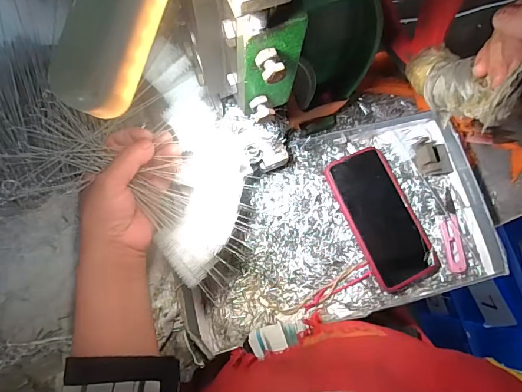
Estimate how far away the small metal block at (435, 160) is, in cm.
45.5
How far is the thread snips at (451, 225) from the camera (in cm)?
44.7
